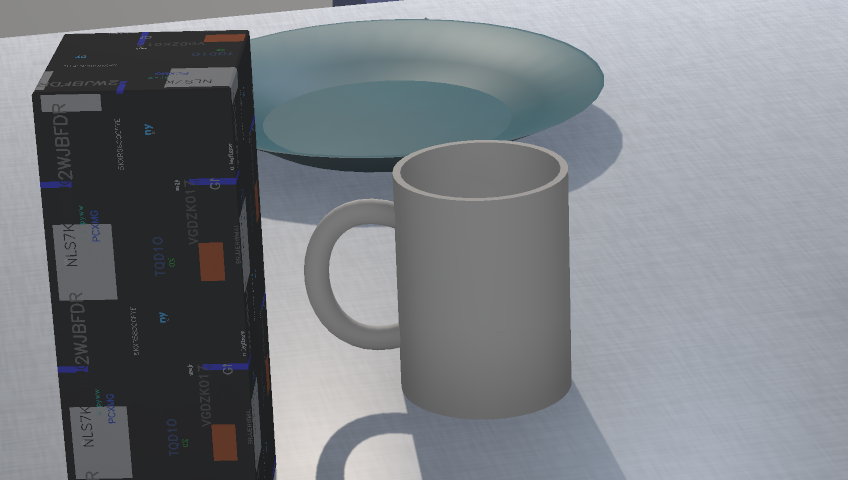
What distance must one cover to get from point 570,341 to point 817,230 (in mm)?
201

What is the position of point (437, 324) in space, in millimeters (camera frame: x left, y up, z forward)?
(-5, -33, 1037)

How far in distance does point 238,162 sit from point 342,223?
14.2cm

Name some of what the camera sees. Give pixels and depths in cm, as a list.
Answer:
- plate (409, 89): 141.5 cm
- box (156, 256): 91.1 cm

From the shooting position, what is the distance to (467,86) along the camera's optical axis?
55.73 inches

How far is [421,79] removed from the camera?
4.687 ft

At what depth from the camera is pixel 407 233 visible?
1034mm

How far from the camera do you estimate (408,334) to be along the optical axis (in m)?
1.052

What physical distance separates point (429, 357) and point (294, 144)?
0.318 metres

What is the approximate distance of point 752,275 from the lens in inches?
46.14

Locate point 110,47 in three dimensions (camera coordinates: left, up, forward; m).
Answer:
(0.110, 0.067, 0.935)

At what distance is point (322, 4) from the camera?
4.226 m

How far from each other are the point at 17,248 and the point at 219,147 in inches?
14.16

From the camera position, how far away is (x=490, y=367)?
1037 mm

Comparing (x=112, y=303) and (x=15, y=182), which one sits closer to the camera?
(x=112, y=303)

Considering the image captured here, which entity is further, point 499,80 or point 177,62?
point 499,80

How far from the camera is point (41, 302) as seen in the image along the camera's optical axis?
1.172 metres

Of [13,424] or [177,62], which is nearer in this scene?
[177,62]
